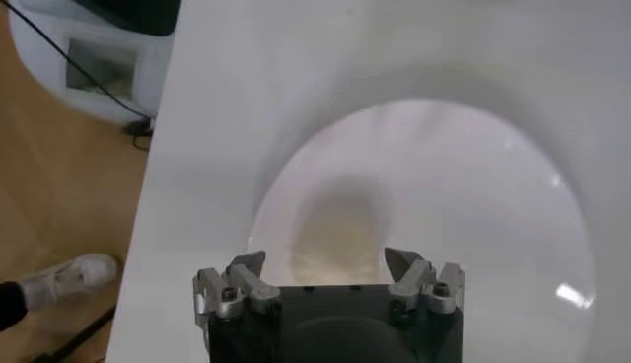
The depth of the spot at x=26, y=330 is 101.6 centimetres.
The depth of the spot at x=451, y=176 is 31.0 centimetres.
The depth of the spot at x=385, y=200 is 31.0 centimetres.
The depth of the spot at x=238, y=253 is 30.8 centimetres.
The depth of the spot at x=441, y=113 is 29.4 centimetres.
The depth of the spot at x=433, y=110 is 29.4 centimetres.
